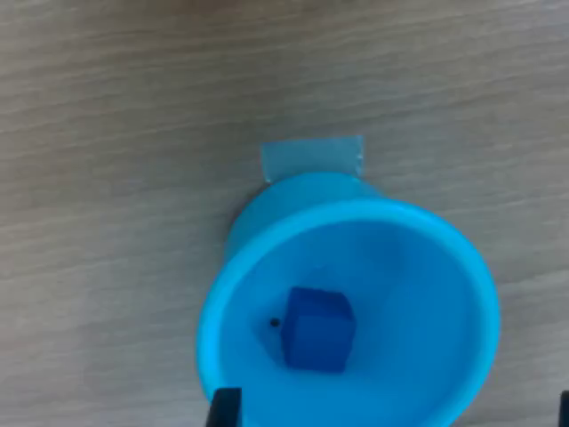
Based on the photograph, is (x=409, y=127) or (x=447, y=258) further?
(x=409, y=127)

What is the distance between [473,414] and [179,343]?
0.157 meters

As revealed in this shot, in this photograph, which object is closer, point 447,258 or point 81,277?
point 447,258

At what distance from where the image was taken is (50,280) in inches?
9.42

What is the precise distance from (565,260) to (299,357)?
0.139m

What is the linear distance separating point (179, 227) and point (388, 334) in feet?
0.335

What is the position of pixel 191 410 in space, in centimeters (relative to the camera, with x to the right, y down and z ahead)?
(-4.5, 9.5, 26.7)

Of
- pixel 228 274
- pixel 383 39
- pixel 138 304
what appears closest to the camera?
pixel 228 274

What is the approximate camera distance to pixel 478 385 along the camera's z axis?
0.188 meters

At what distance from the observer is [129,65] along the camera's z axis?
0.707 ft

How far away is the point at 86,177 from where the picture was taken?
22.7cm

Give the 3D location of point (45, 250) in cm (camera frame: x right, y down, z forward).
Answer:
(-10.2, 1.5, 23.5)

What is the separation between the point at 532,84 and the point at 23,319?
24.4 cm

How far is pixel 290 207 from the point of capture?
7.01 inches

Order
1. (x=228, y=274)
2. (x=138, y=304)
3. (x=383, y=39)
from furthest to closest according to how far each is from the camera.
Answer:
(x=138, y=304)
(x=383, y=39)
(x=228, y=274)

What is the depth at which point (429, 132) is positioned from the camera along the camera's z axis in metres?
0.236

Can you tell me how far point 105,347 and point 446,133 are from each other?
0.181 m

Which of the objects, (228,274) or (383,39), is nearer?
(228,274)

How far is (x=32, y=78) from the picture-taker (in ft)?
0.699

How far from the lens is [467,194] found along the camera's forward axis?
0.811 feet

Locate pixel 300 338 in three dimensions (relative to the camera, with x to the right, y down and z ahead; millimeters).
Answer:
(7, 51, 223)

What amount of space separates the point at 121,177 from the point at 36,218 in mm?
40

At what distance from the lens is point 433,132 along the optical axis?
23.7 centimetres
